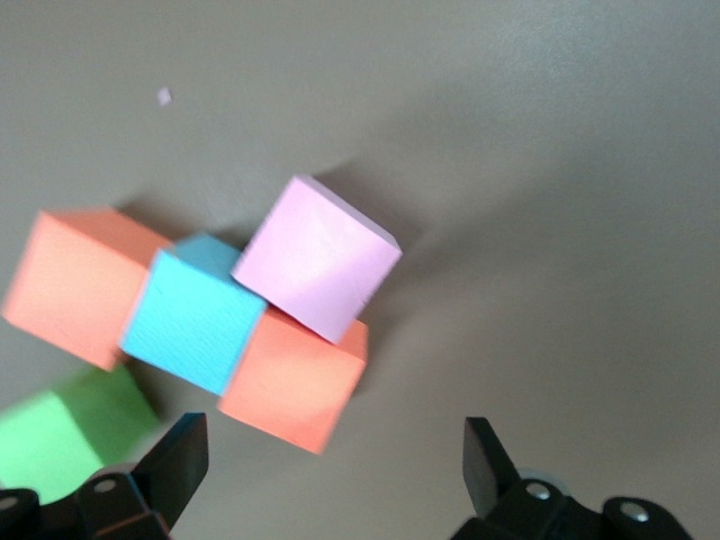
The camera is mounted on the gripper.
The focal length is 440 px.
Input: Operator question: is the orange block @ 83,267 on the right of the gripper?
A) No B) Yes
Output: A
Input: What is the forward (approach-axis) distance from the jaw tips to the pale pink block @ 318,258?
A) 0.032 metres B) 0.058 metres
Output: B
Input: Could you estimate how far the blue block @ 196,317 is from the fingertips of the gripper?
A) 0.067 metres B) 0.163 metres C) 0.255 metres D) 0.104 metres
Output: D
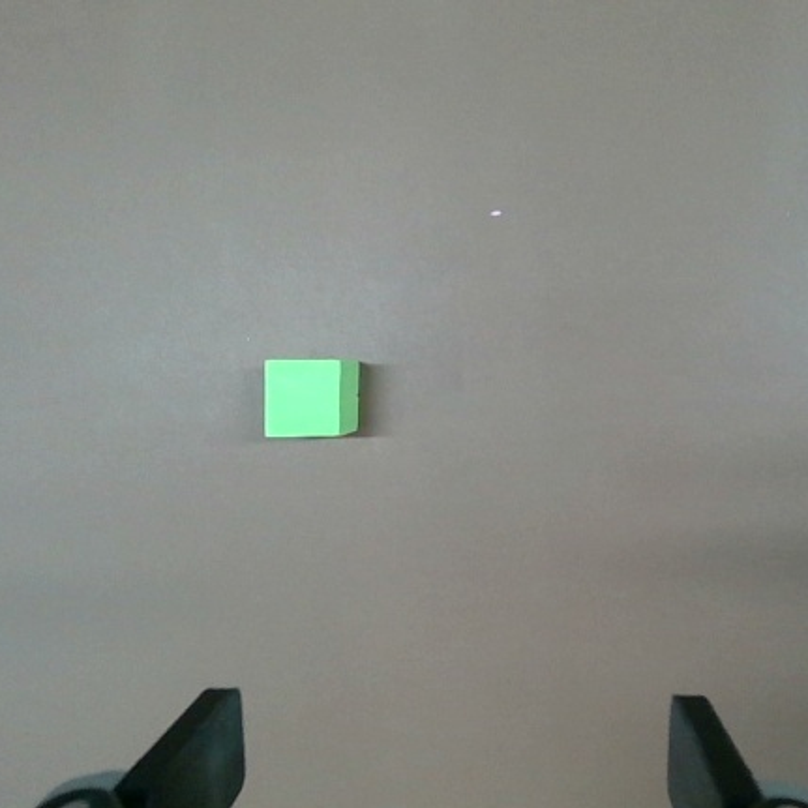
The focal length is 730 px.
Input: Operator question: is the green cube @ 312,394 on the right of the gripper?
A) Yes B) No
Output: B
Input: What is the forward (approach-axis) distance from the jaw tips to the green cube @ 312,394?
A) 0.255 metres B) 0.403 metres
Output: B
